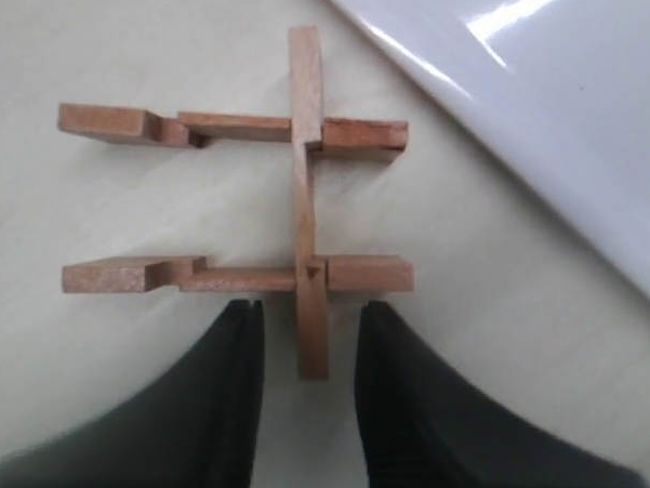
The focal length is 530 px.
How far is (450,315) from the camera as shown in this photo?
0.450 ft

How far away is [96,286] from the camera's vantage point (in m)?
0.114

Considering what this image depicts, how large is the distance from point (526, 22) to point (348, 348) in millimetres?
93

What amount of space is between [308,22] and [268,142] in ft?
0.105

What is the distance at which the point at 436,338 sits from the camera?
13.8cm

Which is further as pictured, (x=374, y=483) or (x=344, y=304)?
(x=344, y=304)

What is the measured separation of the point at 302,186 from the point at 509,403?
0.077m

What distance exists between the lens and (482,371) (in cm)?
13.8

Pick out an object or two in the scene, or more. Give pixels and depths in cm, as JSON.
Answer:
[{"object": "wooden lattice puzzle", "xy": [307, 202], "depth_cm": 11.4}]

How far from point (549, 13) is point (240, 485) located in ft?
0.414

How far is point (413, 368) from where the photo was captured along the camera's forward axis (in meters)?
0.087

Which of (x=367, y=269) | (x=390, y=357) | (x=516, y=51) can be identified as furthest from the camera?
(x=516, y=51)

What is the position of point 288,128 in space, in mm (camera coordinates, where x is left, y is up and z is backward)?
(8, 25, -112)

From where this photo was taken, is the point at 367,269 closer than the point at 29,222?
Yes

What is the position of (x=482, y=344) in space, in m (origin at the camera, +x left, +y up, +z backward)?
(-0.040, -0.025, -0.137)

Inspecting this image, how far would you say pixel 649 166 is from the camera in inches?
5.20

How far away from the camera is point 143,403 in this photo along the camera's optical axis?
74 millimetres

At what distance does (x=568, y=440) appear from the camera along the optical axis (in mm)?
138
